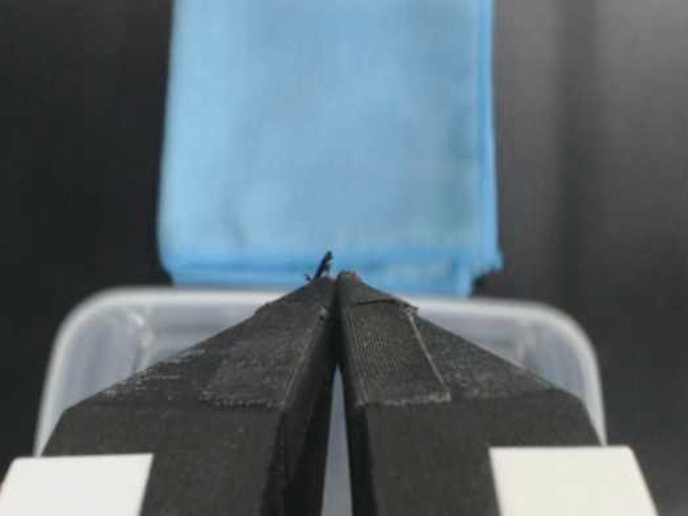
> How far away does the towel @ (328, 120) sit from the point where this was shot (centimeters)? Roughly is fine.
39 centimeters
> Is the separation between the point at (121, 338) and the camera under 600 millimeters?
yes
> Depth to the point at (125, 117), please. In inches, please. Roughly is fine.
16 inches
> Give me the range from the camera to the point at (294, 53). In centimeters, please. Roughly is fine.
39 centimeters
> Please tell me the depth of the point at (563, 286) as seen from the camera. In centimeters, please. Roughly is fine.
38 centimeters
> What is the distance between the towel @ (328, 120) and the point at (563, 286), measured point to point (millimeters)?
133 millimeters
